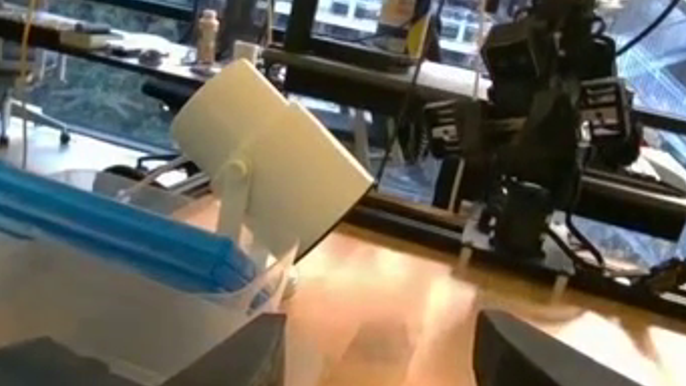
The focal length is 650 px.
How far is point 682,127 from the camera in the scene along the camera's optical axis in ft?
10.42

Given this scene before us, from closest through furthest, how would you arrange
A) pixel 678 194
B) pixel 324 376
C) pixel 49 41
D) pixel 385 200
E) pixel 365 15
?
pixel 324 376 → pixel 385 200 → pixel 678 194 → pixel 365 15 → pixel 49 41

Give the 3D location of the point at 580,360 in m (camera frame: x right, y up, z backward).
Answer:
(0.029, -0.021, -0.081)

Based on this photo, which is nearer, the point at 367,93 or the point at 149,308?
the point at 149,308

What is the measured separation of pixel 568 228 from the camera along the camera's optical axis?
2.623ft

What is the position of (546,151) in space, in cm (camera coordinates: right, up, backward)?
(18.6, 3.7, -61.1)

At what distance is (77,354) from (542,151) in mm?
436

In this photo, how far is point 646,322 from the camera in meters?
0.72

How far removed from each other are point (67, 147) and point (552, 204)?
3.19 m

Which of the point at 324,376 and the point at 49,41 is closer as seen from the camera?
the point at 324,376

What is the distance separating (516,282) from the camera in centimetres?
75.4

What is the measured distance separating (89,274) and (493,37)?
1.390 feet

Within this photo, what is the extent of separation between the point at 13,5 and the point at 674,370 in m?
2.57

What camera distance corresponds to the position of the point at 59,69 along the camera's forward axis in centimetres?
350.5

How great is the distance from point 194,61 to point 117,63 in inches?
12.29

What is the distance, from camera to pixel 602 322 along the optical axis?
2.262 ft

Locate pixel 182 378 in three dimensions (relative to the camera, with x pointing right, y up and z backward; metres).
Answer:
(-0.020, -0.023, -0.077)

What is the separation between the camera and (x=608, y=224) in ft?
3.44

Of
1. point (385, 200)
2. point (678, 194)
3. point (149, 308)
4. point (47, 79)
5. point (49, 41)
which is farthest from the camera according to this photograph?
point (47, 79)

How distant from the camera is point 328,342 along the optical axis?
517 mm

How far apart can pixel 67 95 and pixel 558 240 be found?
3329 mm

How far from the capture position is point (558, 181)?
71.2cm

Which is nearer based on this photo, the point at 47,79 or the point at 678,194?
the point at 678,194
